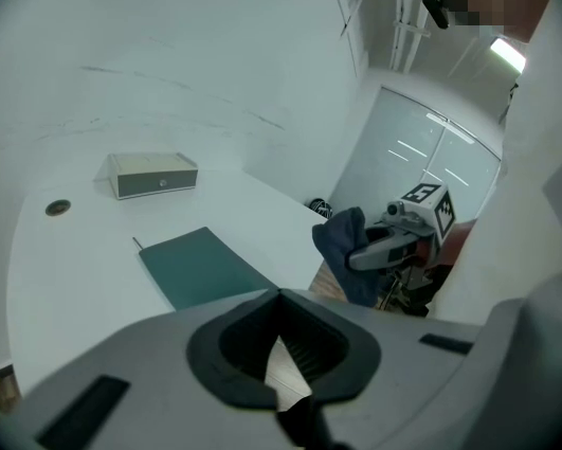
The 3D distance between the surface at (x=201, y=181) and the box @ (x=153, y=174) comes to 0.220 metres.
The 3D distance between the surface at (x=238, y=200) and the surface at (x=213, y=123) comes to 0.302 metres.
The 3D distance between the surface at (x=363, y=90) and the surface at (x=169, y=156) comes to 2.416 metres.
